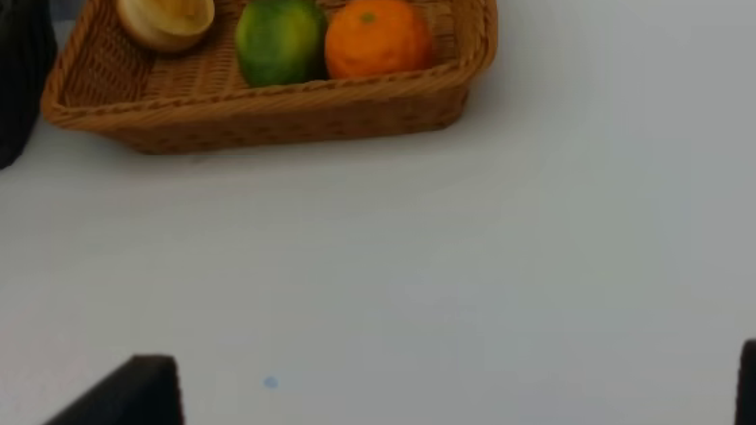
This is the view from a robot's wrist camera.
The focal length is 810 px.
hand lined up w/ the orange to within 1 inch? no
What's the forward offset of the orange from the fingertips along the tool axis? 16.6 inches
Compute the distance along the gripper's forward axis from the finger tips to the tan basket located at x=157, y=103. 15.6 inches
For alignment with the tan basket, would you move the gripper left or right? left
